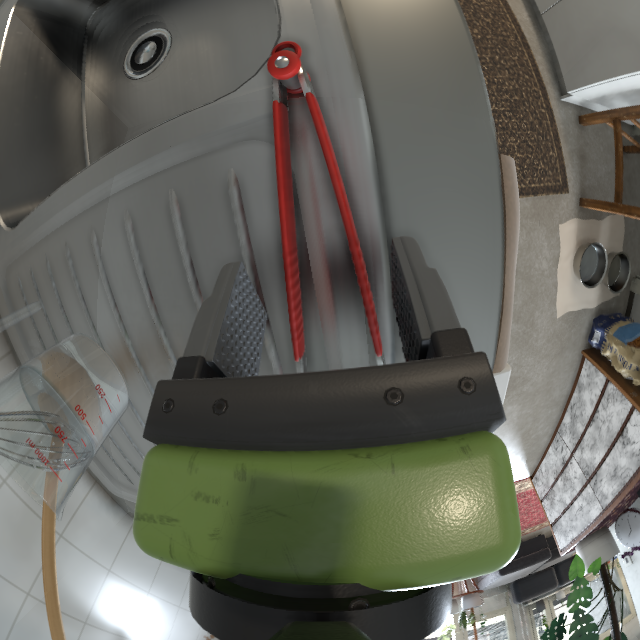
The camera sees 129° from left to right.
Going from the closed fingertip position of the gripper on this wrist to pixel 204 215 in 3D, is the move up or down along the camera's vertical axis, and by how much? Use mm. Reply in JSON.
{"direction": "up", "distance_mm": 48}

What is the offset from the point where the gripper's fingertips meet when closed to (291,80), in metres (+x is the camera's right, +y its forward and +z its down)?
(-0.015, -0.026, -0.099)

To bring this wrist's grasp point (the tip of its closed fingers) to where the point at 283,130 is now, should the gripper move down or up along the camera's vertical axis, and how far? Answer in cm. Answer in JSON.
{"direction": "up", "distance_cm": 7.4}

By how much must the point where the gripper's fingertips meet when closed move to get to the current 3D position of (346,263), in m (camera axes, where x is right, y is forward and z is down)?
(0.015, 0.032, -0.014)

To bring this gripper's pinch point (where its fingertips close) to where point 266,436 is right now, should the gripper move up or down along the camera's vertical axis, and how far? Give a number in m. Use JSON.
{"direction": "down", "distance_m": 0.045}

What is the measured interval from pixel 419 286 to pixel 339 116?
0.108 meters

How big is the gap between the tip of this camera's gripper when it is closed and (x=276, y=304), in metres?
0.061

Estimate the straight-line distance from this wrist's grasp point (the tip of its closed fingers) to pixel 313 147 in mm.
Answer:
76

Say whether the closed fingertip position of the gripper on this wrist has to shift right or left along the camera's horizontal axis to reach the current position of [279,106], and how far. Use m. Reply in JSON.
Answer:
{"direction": "left", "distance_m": 0.020}

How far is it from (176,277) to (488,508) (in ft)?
0.678

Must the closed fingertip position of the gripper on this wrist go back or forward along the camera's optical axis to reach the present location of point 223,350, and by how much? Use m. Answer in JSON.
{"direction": "back", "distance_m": 0.036}

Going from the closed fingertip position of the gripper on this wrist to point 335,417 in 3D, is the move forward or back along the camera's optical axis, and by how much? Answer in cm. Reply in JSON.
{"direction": "back", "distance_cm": 6.9}

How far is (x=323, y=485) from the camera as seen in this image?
5.1 cm

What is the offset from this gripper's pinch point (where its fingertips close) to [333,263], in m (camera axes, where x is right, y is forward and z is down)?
(0.007, 0.032, -0.014)

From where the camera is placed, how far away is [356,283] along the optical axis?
166mm

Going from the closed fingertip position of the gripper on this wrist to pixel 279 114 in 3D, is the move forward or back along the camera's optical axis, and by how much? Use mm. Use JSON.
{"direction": "back", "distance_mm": 20}

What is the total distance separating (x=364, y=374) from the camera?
0.066 metres

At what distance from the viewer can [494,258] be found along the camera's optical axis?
156 mm

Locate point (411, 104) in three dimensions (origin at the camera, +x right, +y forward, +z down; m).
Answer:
(0.052, 0.124, -0.123)

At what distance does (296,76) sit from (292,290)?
0.371 ft
